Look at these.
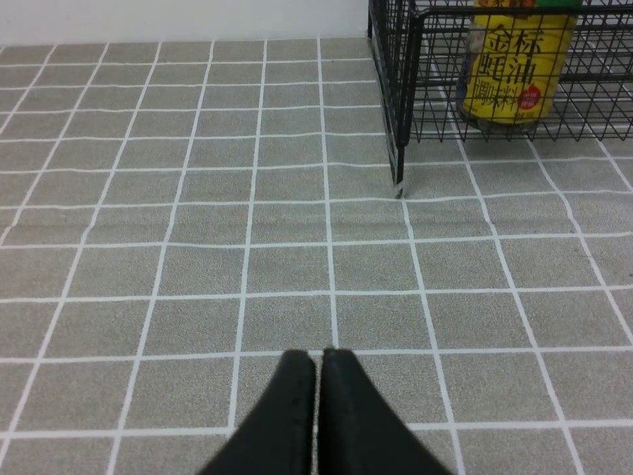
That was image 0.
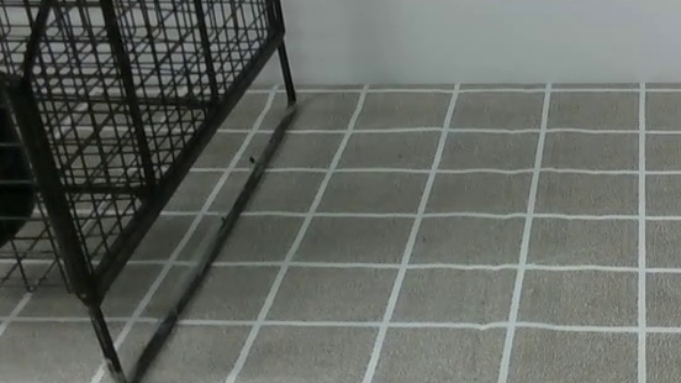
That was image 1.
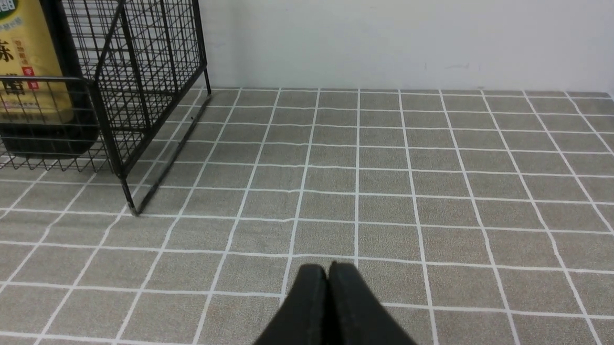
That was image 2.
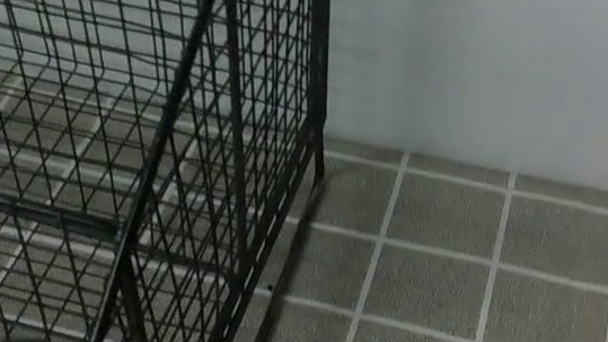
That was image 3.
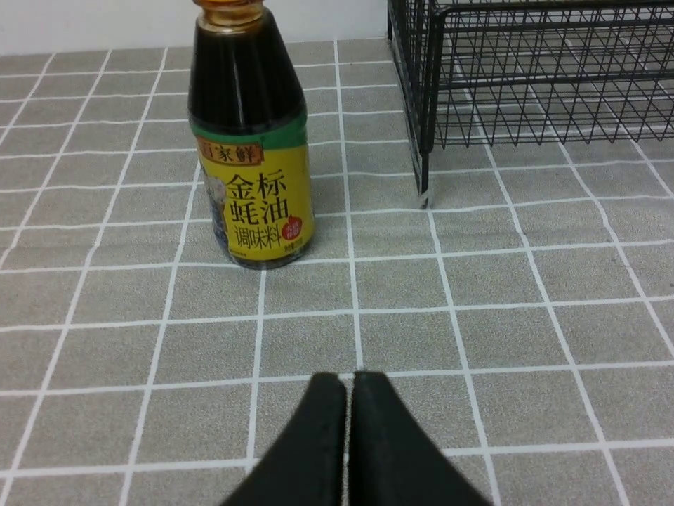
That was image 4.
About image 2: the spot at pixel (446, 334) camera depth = 29.6 cm.
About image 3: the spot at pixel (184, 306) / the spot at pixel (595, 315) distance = 16.7 cm.
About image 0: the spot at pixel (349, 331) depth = 30.5 cm.
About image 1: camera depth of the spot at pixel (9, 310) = 47.9 cm.
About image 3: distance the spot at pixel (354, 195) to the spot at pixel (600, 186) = 11.0 cm.
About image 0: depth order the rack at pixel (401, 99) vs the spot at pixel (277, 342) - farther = The rack at pixel (401, 99).
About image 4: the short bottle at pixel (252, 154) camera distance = 29.6 cm.
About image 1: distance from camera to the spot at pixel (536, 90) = 58.5 cm.
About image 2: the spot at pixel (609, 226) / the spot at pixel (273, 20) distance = 39.5 cm.
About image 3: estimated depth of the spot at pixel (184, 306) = 40.9 cm.
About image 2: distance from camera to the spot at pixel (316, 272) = 10.8 cm.
